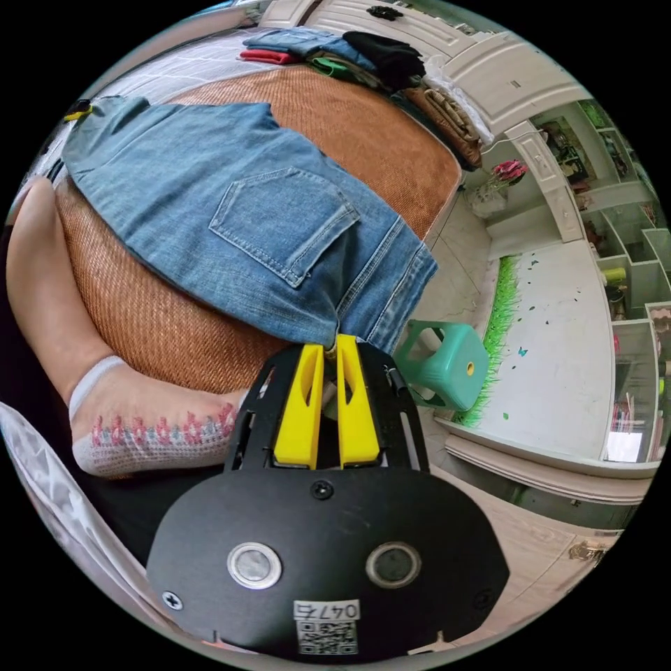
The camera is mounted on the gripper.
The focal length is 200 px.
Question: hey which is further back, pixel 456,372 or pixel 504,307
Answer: pixel 504,307

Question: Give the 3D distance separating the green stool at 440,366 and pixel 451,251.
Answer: 93.4 cm

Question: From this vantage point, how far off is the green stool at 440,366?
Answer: 63.2 cm

